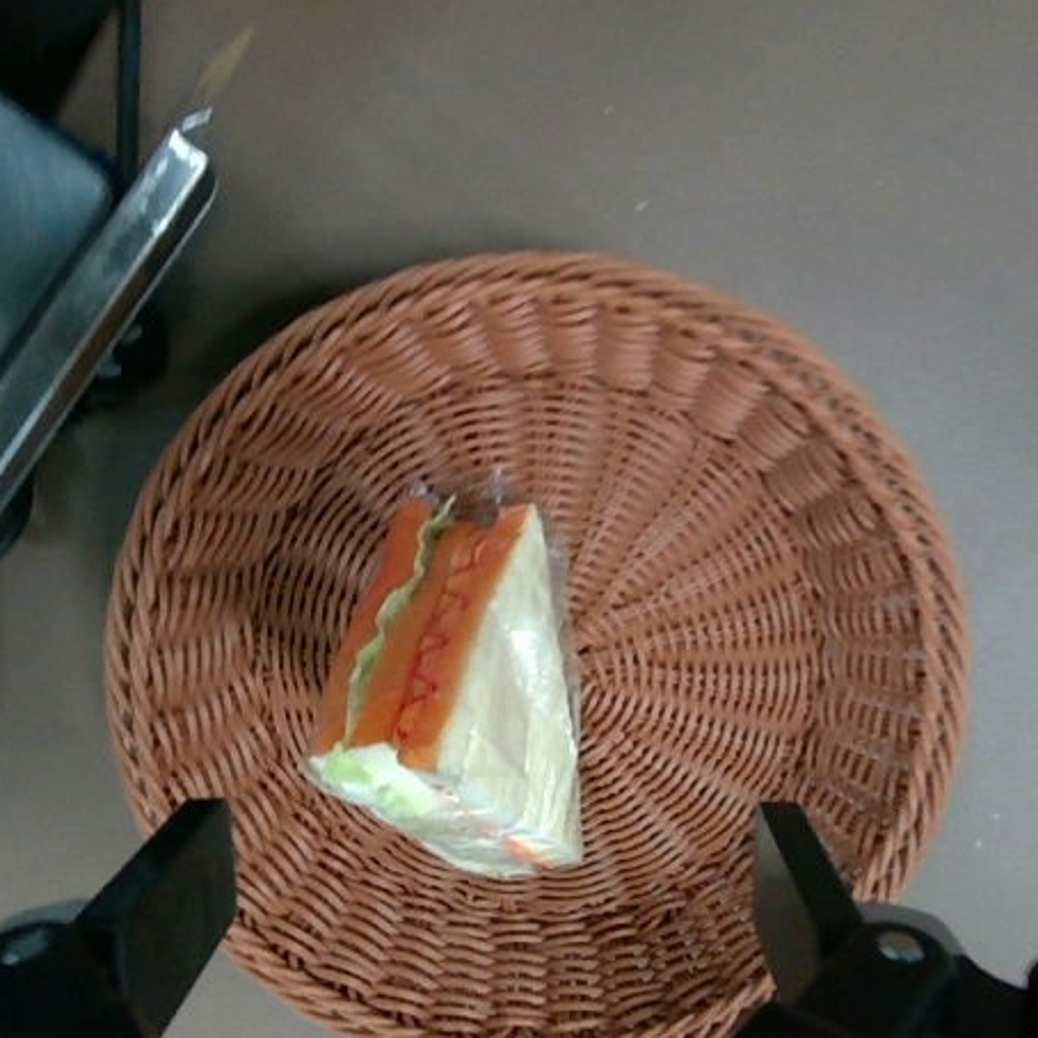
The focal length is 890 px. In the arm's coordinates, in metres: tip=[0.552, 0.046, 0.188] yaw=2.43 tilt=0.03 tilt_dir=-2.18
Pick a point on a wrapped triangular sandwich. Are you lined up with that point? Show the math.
Wrapped triangular sandwich: at (451, 691)
Where the gripper would land: (526, 656)
Offset right in the image ≈ -0.018 m
Offset up in the image ≈ 0.002 m
Image right, in the arm's axes = (cos(yaw), sin(yaw)) = (cos(2.43), sin(2.43)) = (-0.757, 0.653)
Image up, in the arm's axes = (-sin(yaw), cos(yaw)) = (-0.653, -0.757)
Move = offset right * image right + offset up * image up = -0.018 * (-0.757, 0.653) + 0.002 * (-0.653, -0.757) = (0.012, -0.013) m
Target = tip + move = (0.552, 0.046) + (0.012, -0.013) = (0.564, 0.033) m
Distance to move = sqrt(0.012^2 + (-0.013)^2) = 0.018 m
Lined up (within 0.02 m)? 0.018 < 0.02, so yes
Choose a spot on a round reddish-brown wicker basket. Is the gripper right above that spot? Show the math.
Round reddish-brown wicker basket: at (792, 545)
Where the gripper would land: (526, 656)
Offset right in the image ≈ 0.098 m
Offset up in the image ≈ 0.025 m
Image right, in the arm's axes = (cos(yaw), sin(yaw)) = (cos(2.43), sin(2.43)) = (-0.757, 0.653)
Image up, in the arm's axes = (-sin(yaw), cos(yaw)) = (-0.653, -0.757)
Move = offset right * image right + offset up * image up = 0.098 * (-0.757, 0.653) + 0.025 * (-0.653, -0.757) = (-0.091, 0.045) m
Target = tip + move = (0.552, 0.046) + (-0.091, 0.045) = (0.461, 0.091) m
Distance to move = sqrt((-0.091)^2 + 0.045^2) = 0.102 m
Lined up (within 0.02 m)? 0.102 >= 0.02, so no
